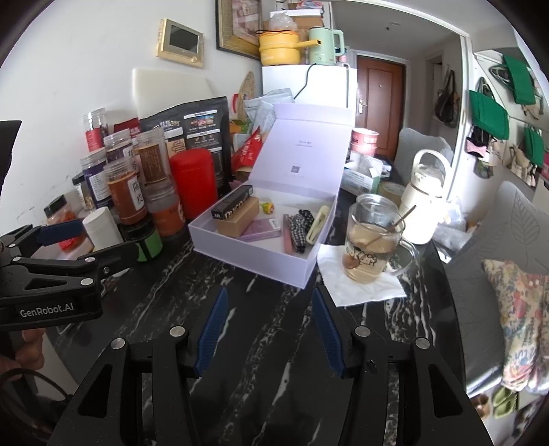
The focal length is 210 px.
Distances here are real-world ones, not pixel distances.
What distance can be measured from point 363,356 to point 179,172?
1.451ft

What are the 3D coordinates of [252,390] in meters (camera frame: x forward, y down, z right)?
(0.192, 0.178, -0.020)

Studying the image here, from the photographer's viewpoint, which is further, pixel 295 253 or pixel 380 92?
pixel 380 92

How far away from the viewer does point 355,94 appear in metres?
0.851

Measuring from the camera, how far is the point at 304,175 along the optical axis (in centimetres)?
47.0

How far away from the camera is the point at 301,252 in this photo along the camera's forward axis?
36.6 centimetres

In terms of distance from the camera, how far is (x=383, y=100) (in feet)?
9.122

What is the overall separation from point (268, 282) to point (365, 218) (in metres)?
0.183

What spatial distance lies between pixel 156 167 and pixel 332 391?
1.487 feet

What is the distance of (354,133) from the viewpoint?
20.65 inches

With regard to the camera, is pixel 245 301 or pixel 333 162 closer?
pixel 245 301

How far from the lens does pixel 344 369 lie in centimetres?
6.3

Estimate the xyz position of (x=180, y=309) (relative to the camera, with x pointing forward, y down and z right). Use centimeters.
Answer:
(28.3, 11.4, -13.3)

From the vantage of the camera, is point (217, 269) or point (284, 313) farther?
point (217, 269)

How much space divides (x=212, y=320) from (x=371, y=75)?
4.157 meters

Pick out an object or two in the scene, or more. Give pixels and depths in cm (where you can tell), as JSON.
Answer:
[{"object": "black lipstick box", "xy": [233, 202], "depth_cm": 38.6}, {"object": "glass mug", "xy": [369, 247]}, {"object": "cream hair clip", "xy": [317, 223]}, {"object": "open lilac gift box", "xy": [261, 259], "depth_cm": 31.9}]

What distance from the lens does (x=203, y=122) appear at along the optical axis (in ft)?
1.534

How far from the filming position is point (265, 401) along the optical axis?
0.594 feet
